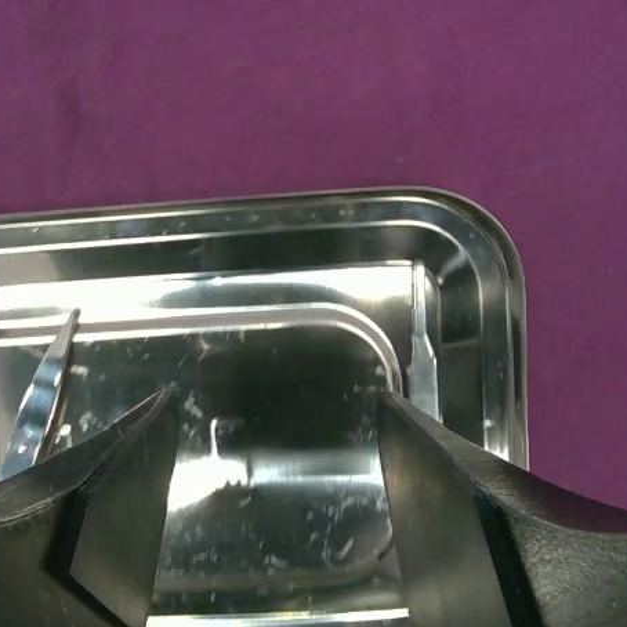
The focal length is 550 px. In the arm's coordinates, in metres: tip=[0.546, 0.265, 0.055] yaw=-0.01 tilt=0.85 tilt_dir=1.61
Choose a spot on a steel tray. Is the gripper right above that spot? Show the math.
Steel tray: at (281, 310)
Spot straight below the gripper: (282, 392)
Gap right in the image ≈ 0.000 m
Gap up in the image ≈ 0.027 m
Image right, in the arm's axes = (cos(yaw), sin(yaw)) = (cos(-0.01), sin(-0.01)) = (1.000, -0.010)
Image up, in the arm's axes = (-sin(yaw), cos(yaw)) = (0.010, 1.000)
Move = gap right × image right + gap up × image up = 0.000 × (1.000, -0.010) + 0.027 × (0.010, 1.000) = (0.000, 0.027) m
Goal = tip + move = (0.546, 0.265) + (0.000, 0.027) = (0.546, 0.292) m
Distance to move = √(0.000² + 0.027²) = 0.027 m
Lined up (within 0.02 m)? 0.027 ≥ 0.02, so no
